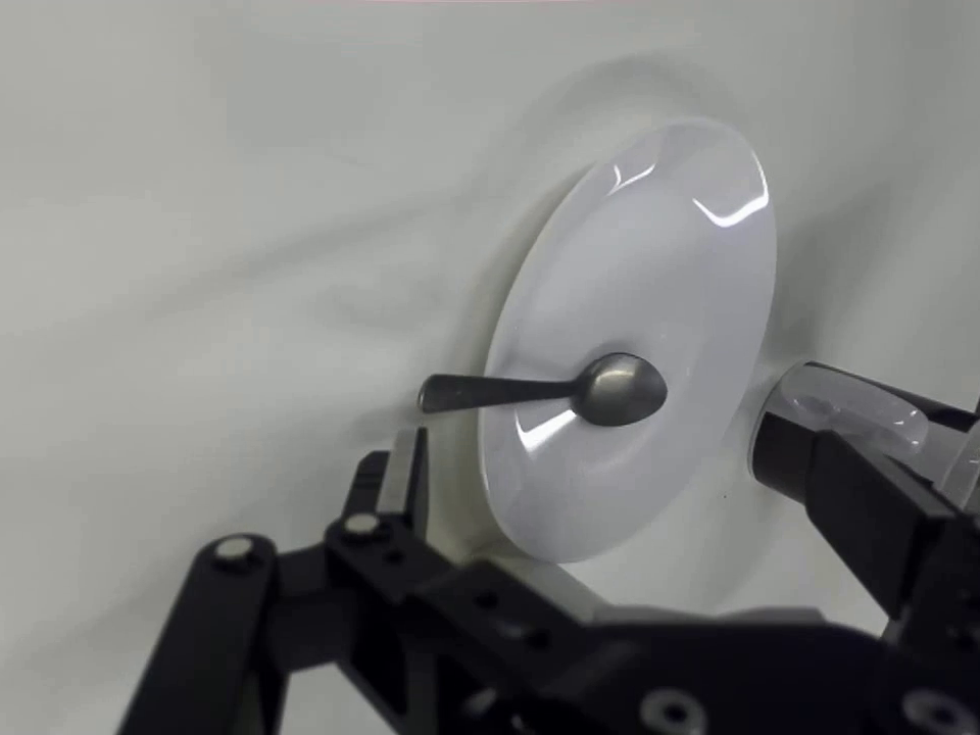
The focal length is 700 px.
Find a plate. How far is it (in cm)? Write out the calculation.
Position in the image: (642, 272)
Endpoints: (528, 552), (728, 128)
Size in the image = √((728 − 528)² + (552 − 128)²) = 469 px
True size ≈ 18.5 cm
Depth = focal length × true size ÷ size in the image = 700 × 18.5 ÷ 469 = 27.6 cm
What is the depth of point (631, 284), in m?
0.288
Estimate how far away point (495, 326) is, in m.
0.249
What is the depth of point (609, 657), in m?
0.079
